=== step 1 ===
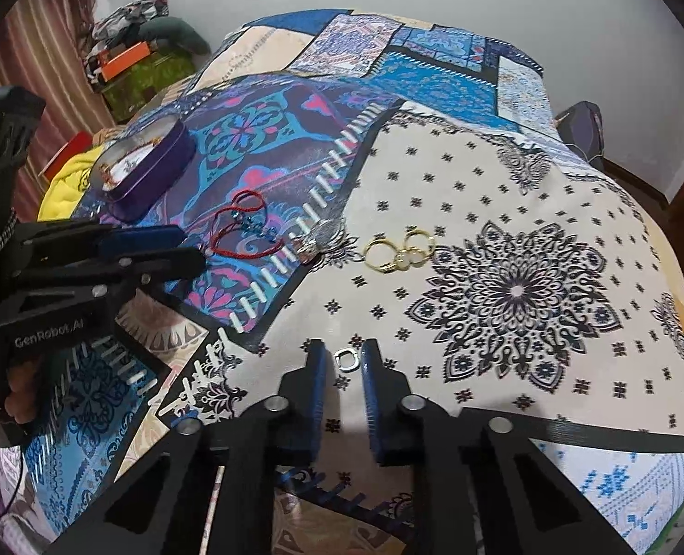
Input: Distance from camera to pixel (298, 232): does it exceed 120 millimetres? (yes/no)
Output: yes
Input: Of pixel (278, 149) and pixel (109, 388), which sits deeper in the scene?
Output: pixel (278, 149)
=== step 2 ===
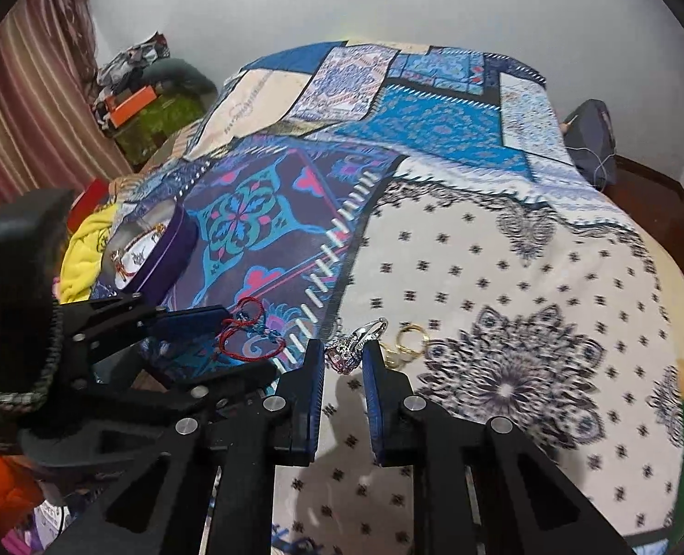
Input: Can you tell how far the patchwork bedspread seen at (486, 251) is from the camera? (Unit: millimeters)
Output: 162 millimetres
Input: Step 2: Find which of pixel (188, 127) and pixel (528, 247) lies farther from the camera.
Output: pixel (188, 127)
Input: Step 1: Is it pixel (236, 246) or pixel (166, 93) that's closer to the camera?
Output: pixel (236, 246)
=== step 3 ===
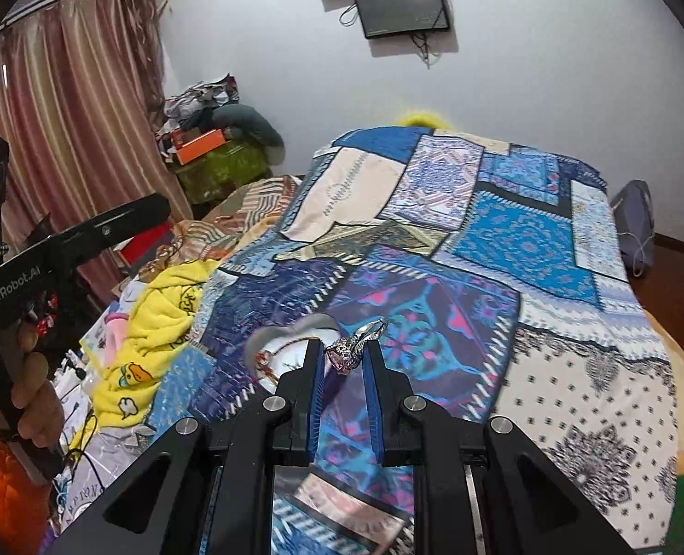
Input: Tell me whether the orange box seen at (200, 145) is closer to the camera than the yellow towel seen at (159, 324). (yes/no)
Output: no
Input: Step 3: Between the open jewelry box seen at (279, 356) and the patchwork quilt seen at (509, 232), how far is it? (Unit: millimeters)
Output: 444 millimetres
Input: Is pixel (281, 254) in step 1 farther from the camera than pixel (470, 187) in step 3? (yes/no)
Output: no
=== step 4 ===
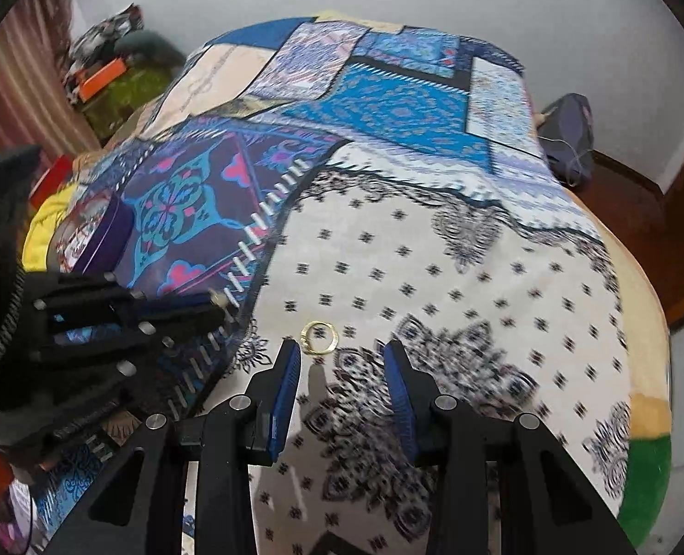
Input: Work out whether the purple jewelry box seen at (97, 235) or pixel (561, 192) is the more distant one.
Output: pixel (561, 192)
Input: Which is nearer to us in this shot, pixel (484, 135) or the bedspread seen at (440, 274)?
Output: the bedspread seen at (440, 274)
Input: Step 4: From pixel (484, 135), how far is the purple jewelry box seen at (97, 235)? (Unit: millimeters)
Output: 453 millimetres
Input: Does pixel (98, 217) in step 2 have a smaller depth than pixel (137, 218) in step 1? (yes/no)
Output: no
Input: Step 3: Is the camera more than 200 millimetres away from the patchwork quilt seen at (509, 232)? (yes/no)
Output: yes
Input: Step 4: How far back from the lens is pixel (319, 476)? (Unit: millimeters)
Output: 105 millimetres
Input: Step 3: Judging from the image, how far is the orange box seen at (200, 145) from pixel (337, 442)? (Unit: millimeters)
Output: 1575 millimetres
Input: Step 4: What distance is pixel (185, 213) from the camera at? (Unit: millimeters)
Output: 181 millimetres
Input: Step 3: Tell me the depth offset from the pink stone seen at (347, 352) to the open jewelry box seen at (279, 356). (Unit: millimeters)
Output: 133 millimetres
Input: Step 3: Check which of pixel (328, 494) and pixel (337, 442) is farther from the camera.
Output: pixel (337, 442)
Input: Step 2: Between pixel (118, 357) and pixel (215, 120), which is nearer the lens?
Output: pixel (118, 357)
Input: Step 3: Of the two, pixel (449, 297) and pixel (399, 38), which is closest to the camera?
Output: pixel (449, 297)
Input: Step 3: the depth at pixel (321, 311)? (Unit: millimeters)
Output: 312 millimetres
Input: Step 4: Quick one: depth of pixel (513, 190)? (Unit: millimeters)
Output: 219 millimetres
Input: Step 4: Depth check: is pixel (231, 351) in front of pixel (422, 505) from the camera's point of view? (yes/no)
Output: no
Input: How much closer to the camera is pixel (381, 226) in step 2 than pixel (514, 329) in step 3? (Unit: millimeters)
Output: 60 millimetres
